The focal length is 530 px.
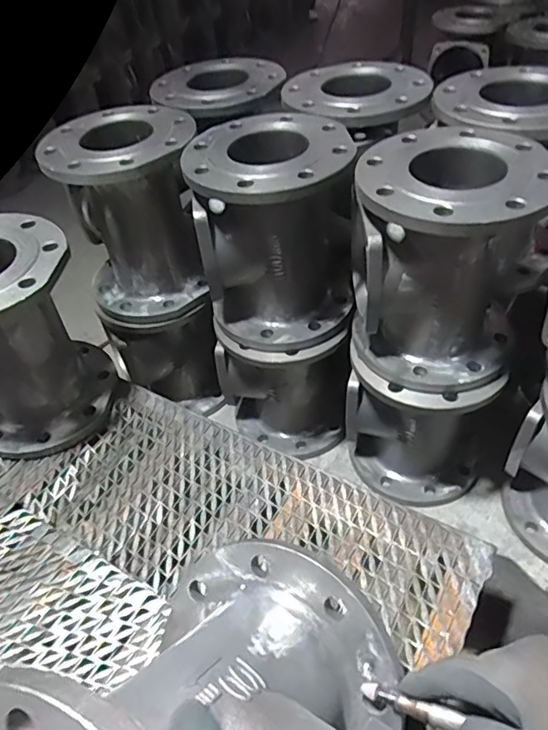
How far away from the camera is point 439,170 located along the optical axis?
0.616m

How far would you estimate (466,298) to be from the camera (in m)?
0.631

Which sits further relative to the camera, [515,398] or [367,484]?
[515,398]

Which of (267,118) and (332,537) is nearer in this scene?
(332,537)

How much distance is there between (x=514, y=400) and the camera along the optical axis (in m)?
1.013

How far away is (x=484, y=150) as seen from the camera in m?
0.608

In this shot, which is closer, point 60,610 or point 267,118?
point 60,610

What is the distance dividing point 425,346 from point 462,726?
1.416ft

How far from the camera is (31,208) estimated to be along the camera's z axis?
136.5 cm

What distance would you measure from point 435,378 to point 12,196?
48.54 inches

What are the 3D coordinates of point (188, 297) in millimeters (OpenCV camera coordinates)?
(-135, -107, 839)

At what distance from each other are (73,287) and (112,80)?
1047 millimetres

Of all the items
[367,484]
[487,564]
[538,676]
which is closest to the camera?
[538,676]

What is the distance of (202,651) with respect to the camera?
13.98 inches

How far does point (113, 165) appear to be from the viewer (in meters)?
0.665

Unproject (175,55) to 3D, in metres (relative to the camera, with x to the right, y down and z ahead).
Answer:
(-0.408, -1.281, 2.204)

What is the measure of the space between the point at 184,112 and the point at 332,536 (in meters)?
0.613

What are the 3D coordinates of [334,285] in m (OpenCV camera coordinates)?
(0.096, -0.126, 0.843)

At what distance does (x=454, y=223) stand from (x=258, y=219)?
9.90 inches

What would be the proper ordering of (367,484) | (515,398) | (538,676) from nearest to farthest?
(538,676), (367,484), (515,398)

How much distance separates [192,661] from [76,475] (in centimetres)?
42.8

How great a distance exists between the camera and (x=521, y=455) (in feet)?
2.455

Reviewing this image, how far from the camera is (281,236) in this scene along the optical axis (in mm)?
693
